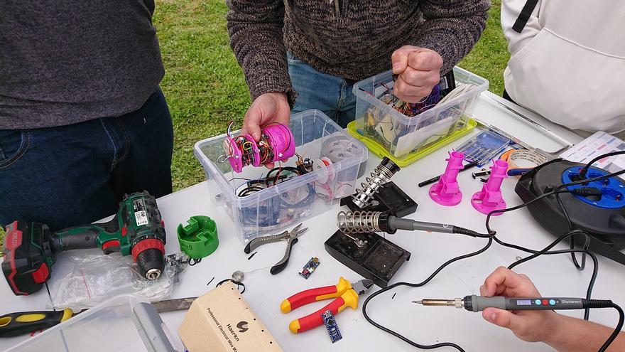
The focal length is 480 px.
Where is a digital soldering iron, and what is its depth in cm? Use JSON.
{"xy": [518, 303], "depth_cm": 55.4}
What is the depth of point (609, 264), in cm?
70.9
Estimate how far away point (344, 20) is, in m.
0.803
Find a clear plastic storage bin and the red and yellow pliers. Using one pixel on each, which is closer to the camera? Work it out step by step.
Clear plastic storage bin: pixel (292, 190), depth ~ 72.9 cm
Red and yellow pliers: pixel (322, 294), depth ~ 63.4 cm
Compare the depths: 63.4 < 72.9
Closer to the camera: red and yellow pliers
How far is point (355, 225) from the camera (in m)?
0.677
